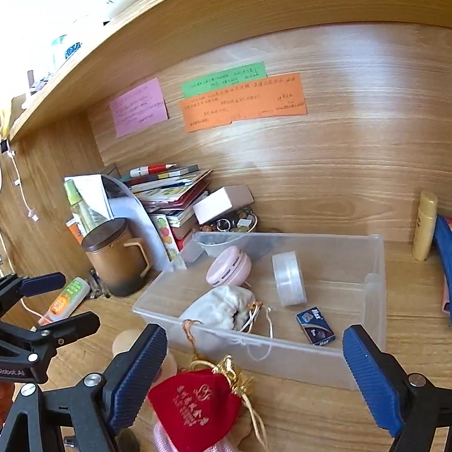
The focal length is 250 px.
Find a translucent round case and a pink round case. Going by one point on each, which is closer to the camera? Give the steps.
Translucent round case: pixel (289, 279), depth ≈ 27.8 cm
Pink round case: pixel (227, 269), depth ≈ 31.2 cm
Compare the depths: 27.8 < 31.2
Answer: translucent round case
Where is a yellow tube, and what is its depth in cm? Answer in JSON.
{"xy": [424, 224], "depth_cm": 29.0}
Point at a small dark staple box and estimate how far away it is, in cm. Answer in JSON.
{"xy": [317, 328], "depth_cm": 26.8}
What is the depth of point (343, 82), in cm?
26.0
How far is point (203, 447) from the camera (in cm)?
14.5
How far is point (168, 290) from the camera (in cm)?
31.8
